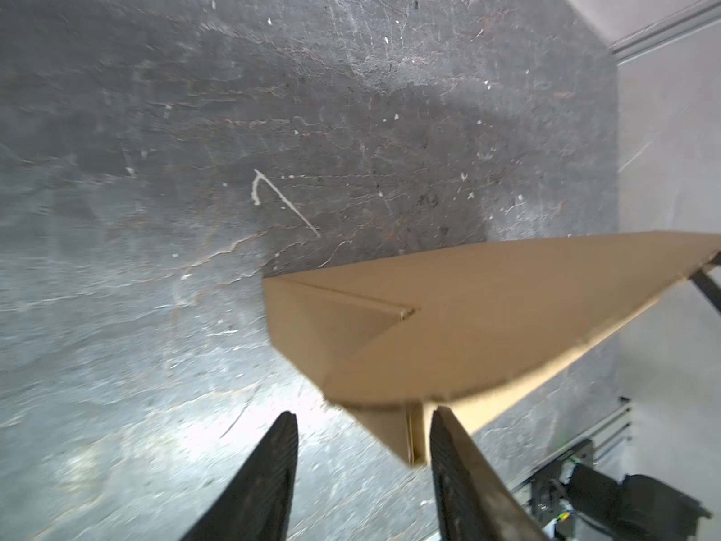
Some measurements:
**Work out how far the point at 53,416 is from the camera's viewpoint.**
The point at 53,416 sits about 173 millimetres away.

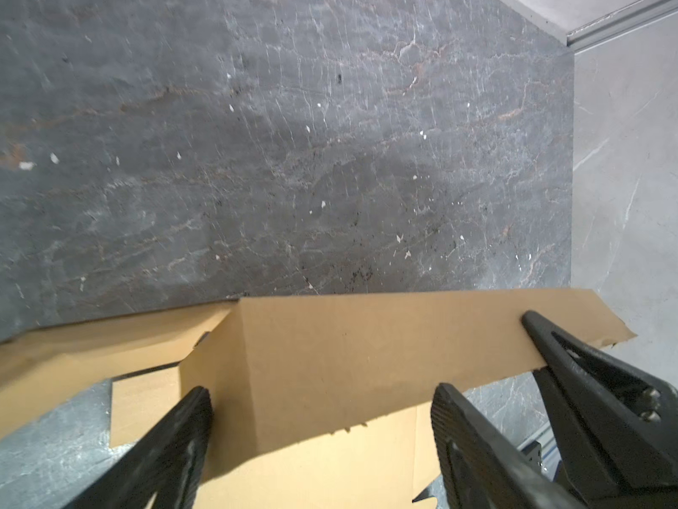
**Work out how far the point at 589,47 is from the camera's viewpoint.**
The point at 589,47 sits about 599 millimetres away.

